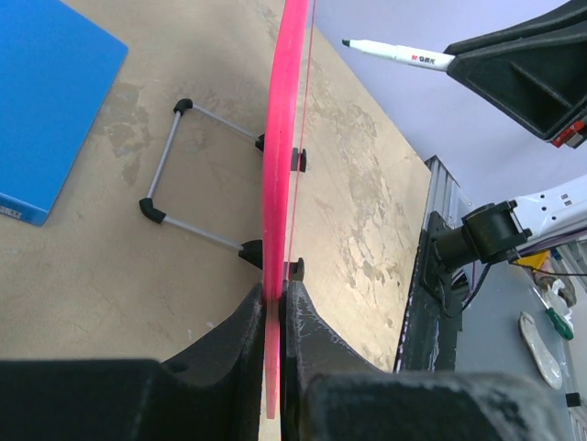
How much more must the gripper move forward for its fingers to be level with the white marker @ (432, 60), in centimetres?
15.3
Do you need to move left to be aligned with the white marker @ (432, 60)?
No.
